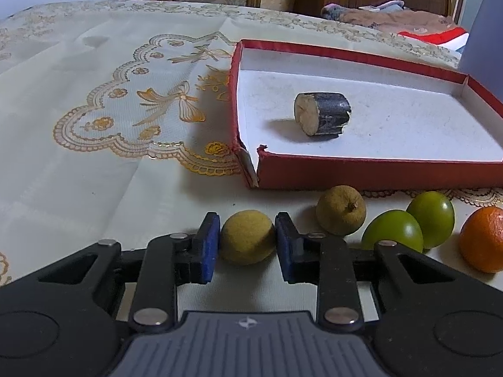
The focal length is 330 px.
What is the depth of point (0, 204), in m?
0.157
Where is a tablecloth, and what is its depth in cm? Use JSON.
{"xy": [75, 157], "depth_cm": 20.4}
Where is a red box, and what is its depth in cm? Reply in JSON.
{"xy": [402, 168], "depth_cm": 19.0}
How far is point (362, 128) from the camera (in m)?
0.277
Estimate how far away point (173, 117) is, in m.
0.251
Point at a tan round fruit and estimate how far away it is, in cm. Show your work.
Pixel: (248, 236)
Edges: (247, 210), (247, 265)
Apparent size = 265 - 210 = 55 px
Real size ~ 2.5 cm
Depth = focal length * real size / apparent size = 330 * 2.5 / 55 = 15.0 cm
